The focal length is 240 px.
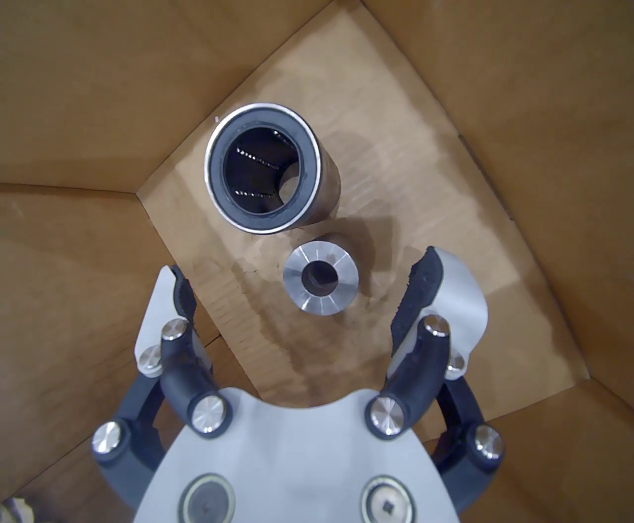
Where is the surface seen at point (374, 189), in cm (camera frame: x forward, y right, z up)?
(14.8, 4.2, 3.9)

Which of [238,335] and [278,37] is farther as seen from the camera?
[238,335]

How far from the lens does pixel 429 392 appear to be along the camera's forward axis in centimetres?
6.3

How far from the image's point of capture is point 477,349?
144 millimetres

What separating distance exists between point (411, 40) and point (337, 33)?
5.0cm

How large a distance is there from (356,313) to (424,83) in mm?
149

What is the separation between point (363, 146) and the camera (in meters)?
0.146

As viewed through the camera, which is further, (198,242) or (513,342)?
(198,242)

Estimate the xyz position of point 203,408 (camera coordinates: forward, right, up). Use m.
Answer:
(0.057, -0.026, -0.039)

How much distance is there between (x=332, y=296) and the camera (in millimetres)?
114

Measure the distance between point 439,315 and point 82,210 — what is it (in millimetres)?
214

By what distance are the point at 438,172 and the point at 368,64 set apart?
7.8cm

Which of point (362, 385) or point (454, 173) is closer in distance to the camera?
point (454, 173)

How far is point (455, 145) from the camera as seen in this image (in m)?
0.131

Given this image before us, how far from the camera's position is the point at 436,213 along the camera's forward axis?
0.458 feet

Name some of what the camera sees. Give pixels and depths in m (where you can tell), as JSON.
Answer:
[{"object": "black inner ring", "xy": [262, 174]}, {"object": "small steel bushing", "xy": [321, 283], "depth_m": 0.124}]

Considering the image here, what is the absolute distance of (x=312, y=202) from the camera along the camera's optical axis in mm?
91

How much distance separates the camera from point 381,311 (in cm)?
15.8
